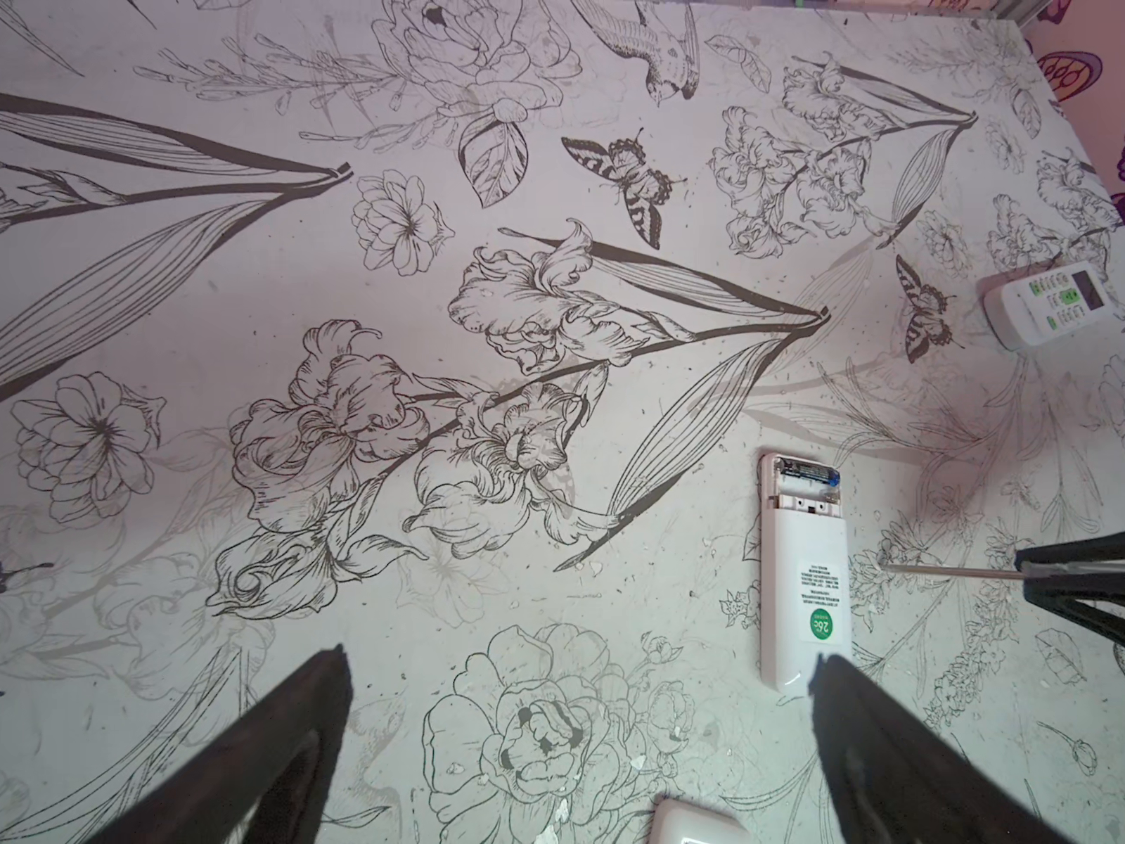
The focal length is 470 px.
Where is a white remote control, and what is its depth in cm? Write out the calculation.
Location: (1041, 306)
Edges: (1036, 274), (1057, 336)
Size in pixels = √((1057 − 1036)² + (336 − 274)²) = 65 px
Physical size ≈ 5.4 cm
Distance from the camera = focal length × physical size / size in pixels = 470 × 5.4 / 65 = 39.0 cm
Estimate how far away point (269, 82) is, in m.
0.281
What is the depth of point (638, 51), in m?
0.375
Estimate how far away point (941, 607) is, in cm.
32.4
